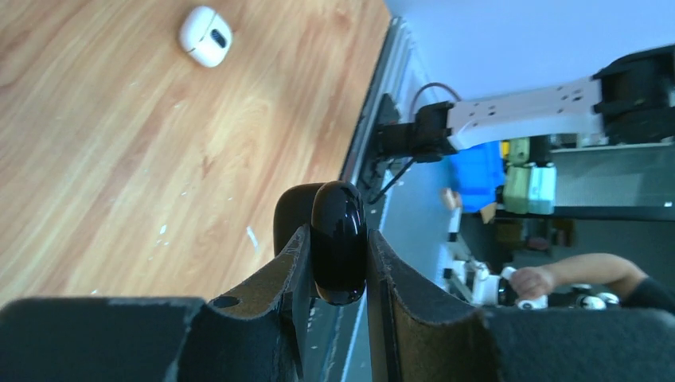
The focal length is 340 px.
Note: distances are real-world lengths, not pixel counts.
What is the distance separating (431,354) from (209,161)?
0.34 m

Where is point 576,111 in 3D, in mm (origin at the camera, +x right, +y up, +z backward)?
(294, 105, -431)

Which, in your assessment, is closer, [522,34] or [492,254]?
[522,34]

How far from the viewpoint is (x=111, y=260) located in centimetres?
27.6

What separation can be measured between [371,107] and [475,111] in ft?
0.62

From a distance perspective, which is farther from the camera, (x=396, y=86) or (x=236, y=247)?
(x=396, y=86)

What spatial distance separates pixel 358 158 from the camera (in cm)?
58.7

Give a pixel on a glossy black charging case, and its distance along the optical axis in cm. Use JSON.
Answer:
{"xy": [337, 208], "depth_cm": 13.6}

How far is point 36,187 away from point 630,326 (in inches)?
12.52

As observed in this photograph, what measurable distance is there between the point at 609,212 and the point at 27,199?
16.227 feet

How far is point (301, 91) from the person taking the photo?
18.57 inches

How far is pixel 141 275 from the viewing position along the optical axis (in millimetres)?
295

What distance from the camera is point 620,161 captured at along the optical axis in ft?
12.84

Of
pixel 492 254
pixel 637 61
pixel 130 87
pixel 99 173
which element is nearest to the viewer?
pixel 99 173

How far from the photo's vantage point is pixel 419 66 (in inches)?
32.37

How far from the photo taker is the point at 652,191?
3.77 m

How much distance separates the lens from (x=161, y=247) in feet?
1.02

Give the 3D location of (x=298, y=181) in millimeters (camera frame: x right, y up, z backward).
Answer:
(-61, 17, -465)
